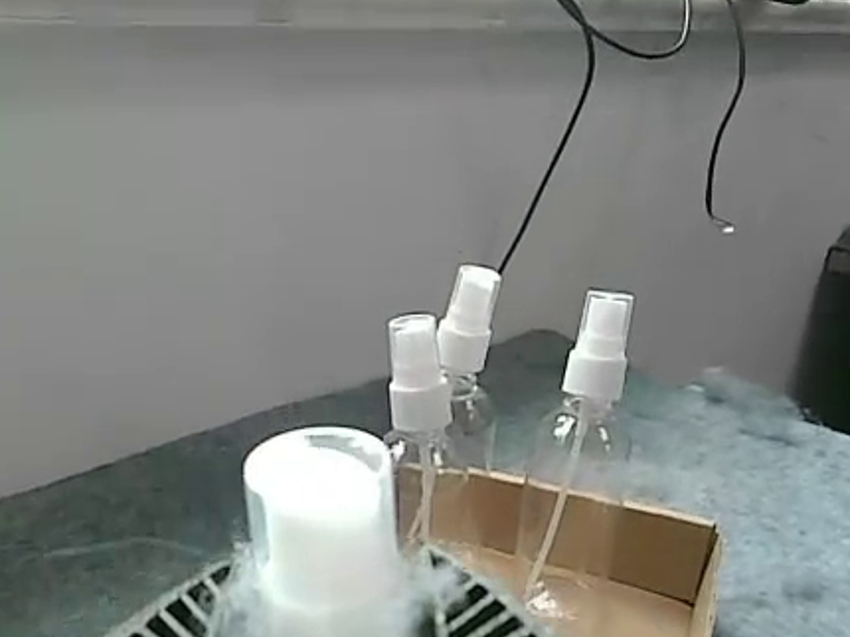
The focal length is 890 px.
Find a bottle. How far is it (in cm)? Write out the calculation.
Position in the image: (574, 483)
Edge pixels: (534, 445), (627, 463)
Span in the image = √((627 - 534)² + (463 - 445)²) = 95 px
Actual span ≈ 3.9 cm
Distance = focal length × actual span / span in the image = 890 × 3.9 / 95 = 36.5 cm
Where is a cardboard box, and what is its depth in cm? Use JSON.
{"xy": [641, 626], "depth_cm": 39.6}
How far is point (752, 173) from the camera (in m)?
0.906
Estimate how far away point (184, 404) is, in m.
0.553
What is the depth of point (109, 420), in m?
0.521
